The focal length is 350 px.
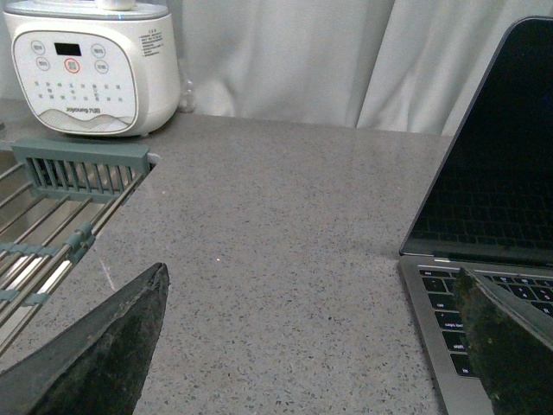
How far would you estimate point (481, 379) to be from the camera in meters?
0.086

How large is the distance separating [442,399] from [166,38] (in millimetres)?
549

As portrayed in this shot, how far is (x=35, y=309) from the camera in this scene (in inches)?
11.62

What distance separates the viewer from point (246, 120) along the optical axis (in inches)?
25.19

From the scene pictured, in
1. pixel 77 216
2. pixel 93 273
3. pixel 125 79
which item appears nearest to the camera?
pixel 93 273

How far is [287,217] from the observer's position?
15.38 inches

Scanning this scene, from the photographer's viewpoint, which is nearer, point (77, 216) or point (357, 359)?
point (357, 359)

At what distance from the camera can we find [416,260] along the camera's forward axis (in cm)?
33.0

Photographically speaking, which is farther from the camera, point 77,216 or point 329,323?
point 77,216

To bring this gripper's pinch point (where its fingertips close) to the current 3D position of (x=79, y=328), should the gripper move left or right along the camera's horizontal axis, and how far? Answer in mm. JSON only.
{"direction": "left", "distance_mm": 51}

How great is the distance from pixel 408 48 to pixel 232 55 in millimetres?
302

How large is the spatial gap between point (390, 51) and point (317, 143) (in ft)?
0.631

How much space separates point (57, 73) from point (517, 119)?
516mm

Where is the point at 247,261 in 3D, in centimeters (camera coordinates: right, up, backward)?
(-2.7, -4.6, -32.7)

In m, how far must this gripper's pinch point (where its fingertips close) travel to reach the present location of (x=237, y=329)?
0.180

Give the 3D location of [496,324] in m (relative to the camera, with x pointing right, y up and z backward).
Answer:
(0.052, -0.026, -0.080)

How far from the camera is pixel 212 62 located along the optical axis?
2.072 feet

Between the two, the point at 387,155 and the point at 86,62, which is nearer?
the point at 86,62

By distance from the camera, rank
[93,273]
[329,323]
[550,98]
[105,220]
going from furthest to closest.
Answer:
[105,220], [93,273], [329,323], [550,98]

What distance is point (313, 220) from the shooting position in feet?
1.270

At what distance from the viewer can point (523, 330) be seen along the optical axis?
73 mm

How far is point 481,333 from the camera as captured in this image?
8.5 cm

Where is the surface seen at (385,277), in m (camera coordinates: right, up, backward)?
(0.102, -0.060, -0.321)

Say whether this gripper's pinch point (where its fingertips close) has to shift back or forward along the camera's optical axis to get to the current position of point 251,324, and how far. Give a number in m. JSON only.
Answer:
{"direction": "forward", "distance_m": 0.165}

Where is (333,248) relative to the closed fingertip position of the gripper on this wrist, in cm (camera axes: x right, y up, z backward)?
(4.7, -1.8, -24.9)

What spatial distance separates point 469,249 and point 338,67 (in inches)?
15.33

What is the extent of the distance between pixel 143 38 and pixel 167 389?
43.5 cm
